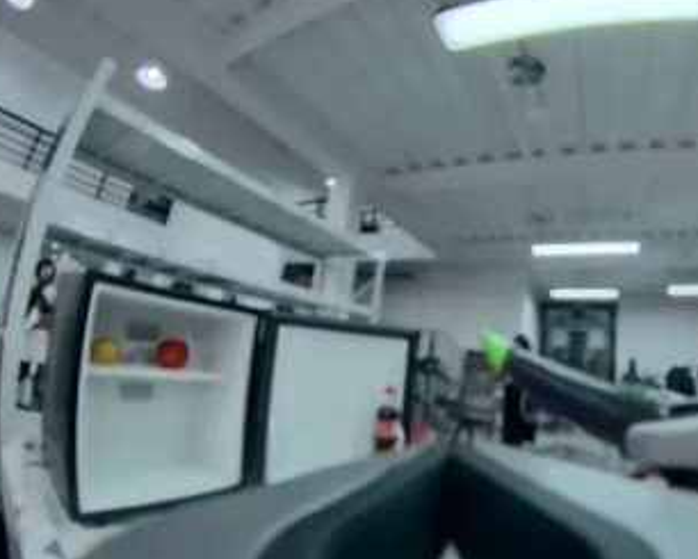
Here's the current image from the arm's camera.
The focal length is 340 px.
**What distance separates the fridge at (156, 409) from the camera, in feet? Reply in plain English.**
The camera sees the fridge at (156, 409) at a depth of 2.8 ft.

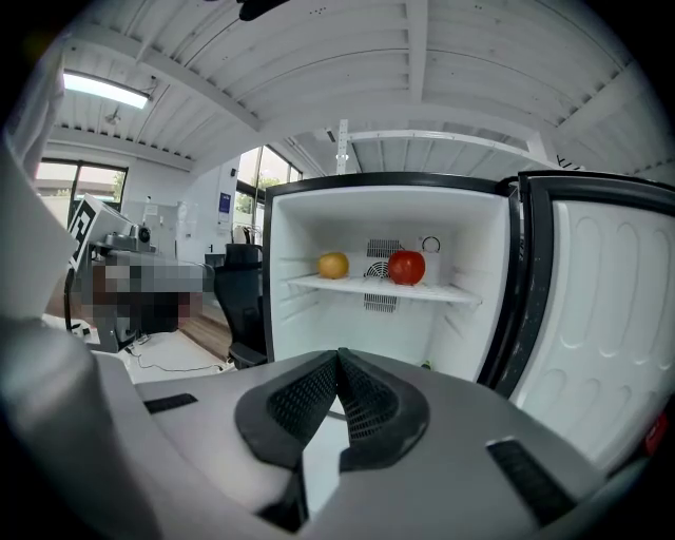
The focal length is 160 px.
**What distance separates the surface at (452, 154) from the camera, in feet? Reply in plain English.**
The camera sees the surface at (452, 154) at a depth of 2.6 ft.

